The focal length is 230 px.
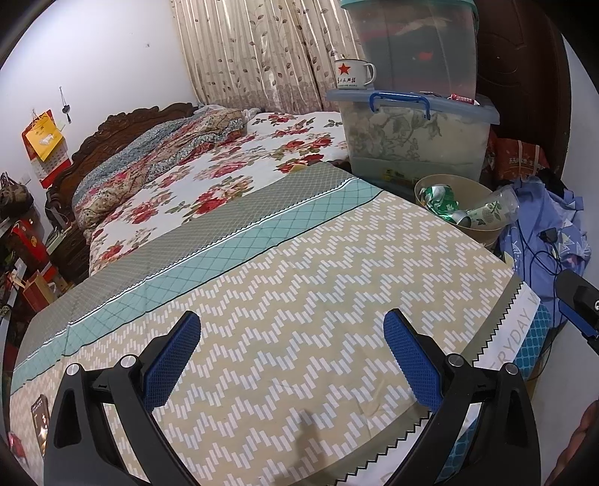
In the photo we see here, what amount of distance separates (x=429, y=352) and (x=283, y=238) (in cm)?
30.1

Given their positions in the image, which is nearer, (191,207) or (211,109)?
(191,207)

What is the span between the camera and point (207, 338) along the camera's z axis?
24.0 cm

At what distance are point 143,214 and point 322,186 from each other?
29.75 inches

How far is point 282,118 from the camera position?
136.2cm

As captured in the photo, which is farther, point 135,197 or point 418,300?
point 135,197

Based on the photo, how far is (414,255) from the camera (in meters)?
0.277

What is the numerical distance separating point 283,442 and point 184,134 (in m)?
1.868

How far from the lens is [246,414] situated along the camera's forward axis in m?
0.170

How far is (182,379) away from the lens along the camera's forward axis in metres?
0.202

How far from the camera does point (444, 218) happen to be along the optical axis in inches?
12.86

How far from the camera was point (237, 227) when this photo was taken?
41.6 centimetres

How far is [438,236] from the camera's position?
29.1 cm

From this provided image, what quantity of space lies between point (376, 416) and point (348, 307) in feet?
0.400

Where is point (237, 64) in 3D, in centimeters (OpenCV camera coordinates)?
(-43.1, -144.2, 128.6)

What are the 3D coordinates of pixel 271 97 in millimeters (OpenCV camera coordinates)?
(-165, -1144, 1414)

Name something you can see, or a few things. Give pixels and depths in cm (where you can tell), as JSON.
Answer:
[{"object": "floral quilt", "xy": [157, 150], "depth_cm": 139.1}, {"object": "bed", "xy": [300, 299], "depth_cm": 26.2}, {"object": "zigzag-patterned sheet", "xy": [318, 284], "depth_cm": 27.3}, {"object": "headboard", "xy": [112, 127]}, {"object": "top storage box", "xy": [416, 41]}]

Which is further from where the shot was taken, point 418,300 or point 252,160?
point 252,160
